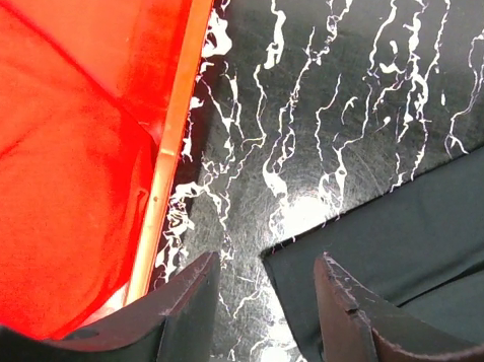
Q1. Which way must you shift to be aligned with the cloth at (51, 164): left or right?
A1. Left

Q2. Approach-axis distance from fingertips to the cloth at (51, 164), please.
A2. Approximately 158 mm

Q3. How far forward along the gripper's axis does the black fabric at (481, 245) sit relative to the gripper's fingertips?
A3. Approximately 151 mm

Q4. To grab the black fabric, do I steer left or right?
A4. Right

